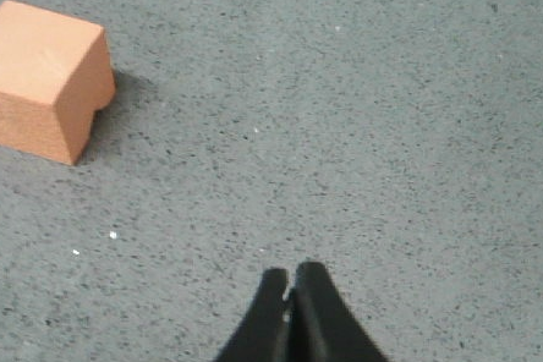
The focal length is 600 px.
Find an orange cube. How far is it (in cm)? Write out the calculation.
Location: (33, 76)
Endpoints: (12, 146), (52, 11)
Size in pixels = √((52 − 12)² + (146 − 11)²) = 141 px
Actual size ≈ 8.2 cm
Distance = focal length × actual size ÷ size in pixels = 600 × 8.2 ÷ 141 = 34.9 cm
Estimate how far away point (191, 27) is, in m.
0.44
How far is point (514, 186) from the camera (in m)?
0.40
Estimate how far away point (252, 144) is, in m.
0.39
